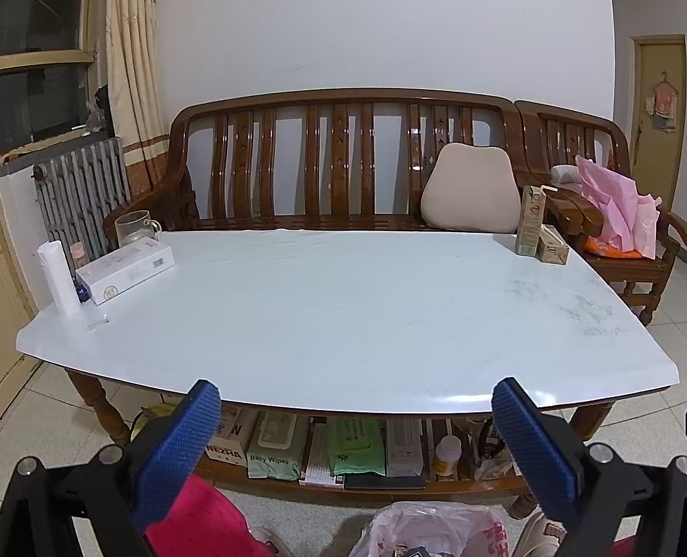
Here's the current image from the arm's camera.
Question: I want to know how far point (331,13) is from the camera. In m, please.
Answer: Around 1.247 meters.

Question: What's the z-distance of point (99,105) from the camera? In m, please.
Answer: Around 1.195 meters.

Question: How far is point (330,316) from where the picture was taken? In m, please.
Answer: Around 0.468 meters.

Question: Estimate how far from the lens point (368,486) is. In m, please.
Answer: Around 0.545 meters.

